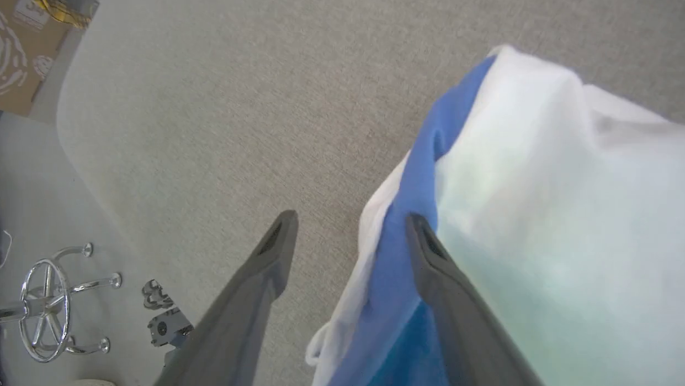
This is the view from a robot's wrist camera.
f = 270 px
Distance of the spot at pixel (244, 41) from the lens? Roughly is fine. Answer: The depth is 197 millimeters.
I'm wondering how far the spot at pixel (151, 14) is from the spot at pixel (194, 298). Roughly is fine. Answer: Around 263 millimeters.
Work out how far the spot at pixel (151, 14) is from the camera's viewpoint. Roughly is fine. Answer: The camera is 250 millimeters from the spot at pixel (151, 14).
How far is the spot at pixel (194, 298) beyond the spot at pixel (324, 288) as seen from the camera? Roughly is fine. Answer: by 33 millimeters
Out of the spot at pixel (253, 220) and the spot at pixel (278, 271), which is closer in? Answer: The closer one is the spot at pixel (278, 271).
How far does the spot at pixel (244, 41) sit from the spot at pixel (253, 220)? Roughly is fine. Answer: Roughly 131 millimeters.
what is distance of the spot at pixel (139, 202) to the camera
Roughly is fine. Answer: Looks like 223 millimeters.
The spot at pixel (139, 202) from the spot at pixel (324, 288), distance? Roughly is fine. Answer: Estimated: 179 millimeters.
